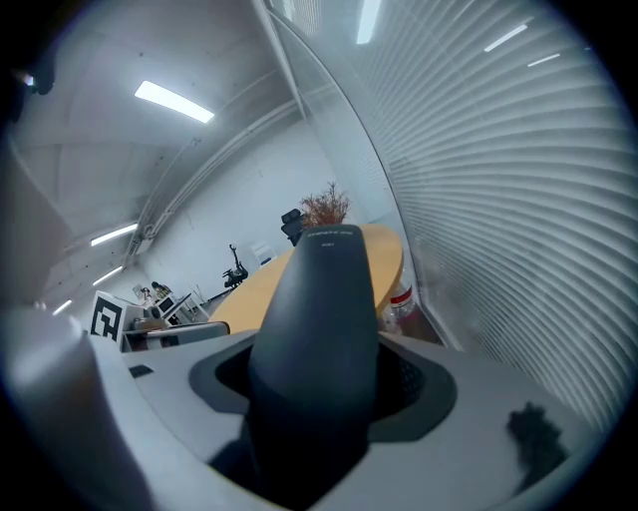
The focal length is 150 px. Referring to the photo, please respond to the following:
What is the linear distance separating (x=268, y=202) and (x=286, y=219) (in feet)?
2.93

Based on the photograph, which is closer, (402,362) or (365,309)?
(402,362)

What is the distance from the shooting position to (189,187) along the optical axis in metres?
2.57

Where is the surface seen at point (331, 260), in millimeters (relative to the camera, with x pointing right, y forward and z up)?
(8, 111, -4)

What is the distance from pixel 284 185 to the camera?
280.9 centimetres

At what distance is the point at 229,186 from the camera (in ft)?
9.35

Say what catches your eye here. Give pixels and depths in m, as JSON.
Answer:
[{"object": "black telephone handset", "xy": [322, 310], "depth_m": 0.088}]

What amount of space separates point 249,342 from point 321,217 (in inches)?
21.44

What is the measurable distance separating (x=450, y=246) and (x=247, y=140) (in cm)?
347.1

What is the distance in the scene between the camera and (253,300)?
595mm

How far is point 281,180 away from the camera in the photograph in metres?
2.78

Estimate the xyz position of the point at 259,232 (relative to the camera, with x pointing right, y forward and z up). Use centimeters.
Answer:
(-131.9, 311.6, 51.2)

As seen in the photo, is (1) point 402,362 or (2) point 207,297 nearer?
(1) point 402,362

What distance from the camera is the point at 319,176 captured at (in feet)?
8.81

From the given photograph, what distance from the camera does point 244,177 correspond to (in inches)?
109.86

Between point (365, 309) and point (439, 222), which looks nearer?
point (365, 309)

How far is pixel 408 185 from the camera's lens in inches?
20.25

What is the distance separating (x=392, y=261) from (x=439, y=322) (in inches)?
28.66
